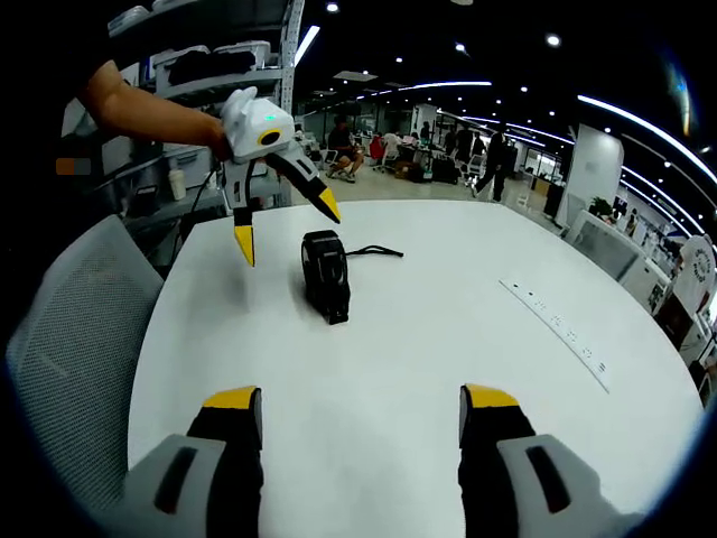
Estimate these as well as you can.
Estimate how far from the lens the point at (362, 222) is. Answer in centimeters. Just the number. 54
What is the distance between the point at (188, 367) and the point at (393, 193), measured point to point? Answer in centimeters. Just the number. 364
If I'm looking through this camera, how far away is the point at (444, 387)? Answer in centimeters. Just the number. 22
Report the depth value at the point at (393, 193). Answer in centimeters. Just the number. 349
What depth does the camera see the point at (268, 359) at? Answer in centimeters. Just the number. 23
Along the camera's viewing axis, how much farther is the point at (436, 224) than the point at (457, 361)? Answer in centimeters. Just the number. 33
Find the distance between the point at (188, 367) and the camera. Answer in centimeters. Just the number. 20
